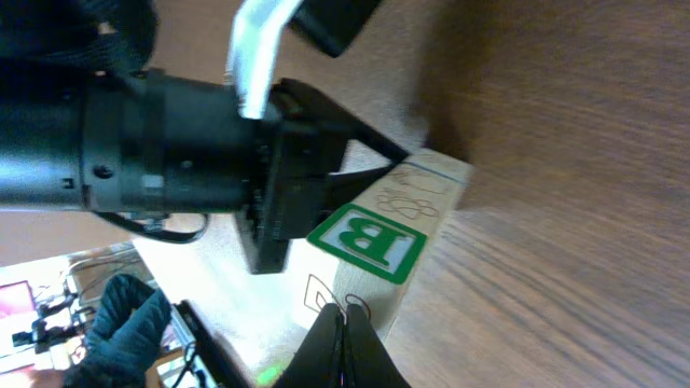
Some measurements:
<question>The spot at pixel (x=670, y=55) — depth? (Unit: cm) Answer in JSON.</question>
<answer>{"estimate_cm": 12.5}</answer>
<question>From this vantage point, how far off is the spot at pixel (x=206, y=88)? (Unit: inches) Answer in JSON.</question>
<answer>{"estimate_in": 5.4}</answer>
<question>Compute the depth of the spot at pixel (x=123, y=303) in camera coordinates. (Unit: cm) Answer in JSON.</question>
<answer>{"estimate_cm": 171.9}</answer>
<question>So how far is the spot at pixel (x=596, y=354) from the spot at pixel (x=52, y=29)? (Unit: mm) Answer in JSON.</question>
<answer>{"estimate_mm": 237}</answer>
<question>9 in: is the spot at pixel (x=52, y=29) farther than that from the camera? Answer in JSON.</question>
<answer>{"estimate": false}</answer>
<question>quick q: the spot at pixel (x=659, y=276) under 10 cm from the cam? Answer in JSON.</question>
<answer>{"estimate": false}</answer>
